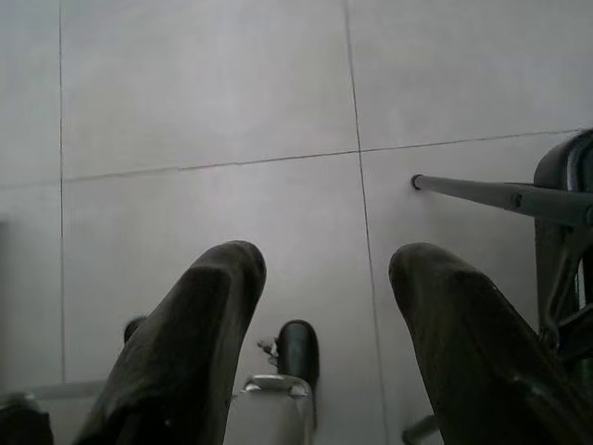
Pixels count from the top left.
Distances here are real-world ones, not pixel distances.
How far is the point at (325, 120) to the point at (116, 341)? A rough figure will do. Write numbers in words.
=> five hundred sixty-three millimetres
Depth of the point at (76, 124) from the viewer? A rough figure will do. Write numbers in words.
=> seven hundred thirty-two millimetres
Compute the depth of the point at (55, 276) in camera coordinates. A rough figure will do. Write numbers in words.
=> seven hundred fifteen millimetres
